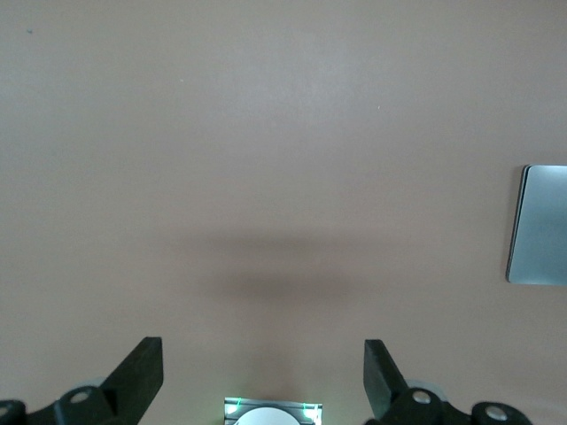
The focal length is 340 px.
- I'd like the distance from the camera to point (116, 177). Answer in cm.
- Roughly 60.3 cm from the viewpoint.
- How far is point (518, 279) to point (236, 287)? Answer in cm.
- Around 50.8 cm, point to point.
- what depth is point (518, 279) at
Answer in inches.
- Looks like 23.9 in.
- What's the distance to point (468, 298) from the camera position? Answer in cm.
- 62.2 cm from the camera.
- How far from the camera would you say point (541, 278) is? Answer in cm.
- Roughly 60.4 cm from the viewpoint.
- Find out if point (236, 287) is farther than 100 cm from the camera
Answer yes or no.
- No
